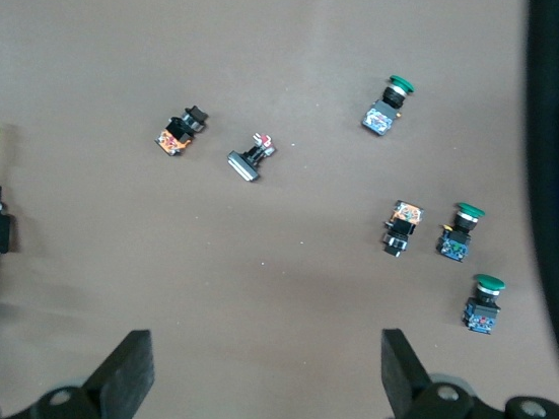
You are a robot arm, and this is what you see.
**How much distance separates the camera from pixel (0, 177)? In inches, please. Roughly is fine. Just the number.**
25

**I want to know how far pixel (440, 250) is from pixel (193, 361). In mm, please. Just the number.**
418

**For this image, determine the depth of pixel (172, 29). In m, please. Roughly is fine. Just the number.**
0.57

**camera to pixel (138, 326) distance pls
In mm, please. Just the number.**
634

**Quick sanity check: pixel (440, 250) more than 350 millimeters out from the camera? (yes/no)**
Yes

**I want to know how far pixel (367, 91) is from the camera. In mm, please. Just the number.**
551

